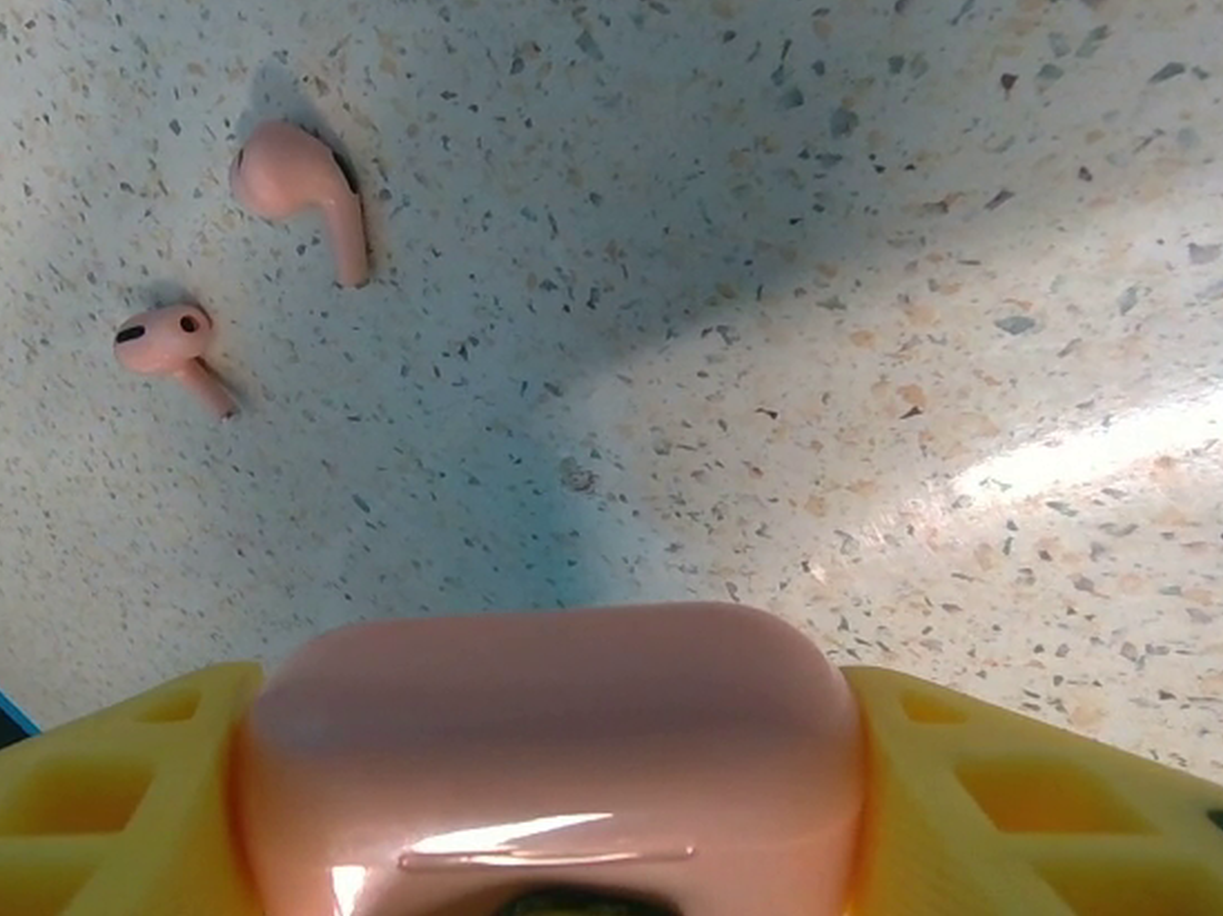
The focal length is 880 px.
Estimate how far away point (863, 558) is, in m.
0.147
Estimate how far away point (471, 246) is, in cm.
14.9
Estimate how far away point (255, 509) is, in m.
0.233
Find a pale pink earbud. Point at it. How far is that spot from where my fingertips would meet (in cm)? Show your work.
Where the fingertips would meet: pixel (555, 718), depth: about 9.3 cm
Pale pink earbud: pixel (288, 172), depth: about 14.3 cm
Ahead = object depth - fingertip depth = 14.3 - 9.3 = 5.0 cm
Right of the fingertips: about -4.3 cm
Down from the fingertips: about -7.1 cm
Distance = sqrt(ahead^2 + right^2 + down^2) = sqrt(5.0^2 + (-4.3)^2 + (-7.1)^2) = 9.7 cm
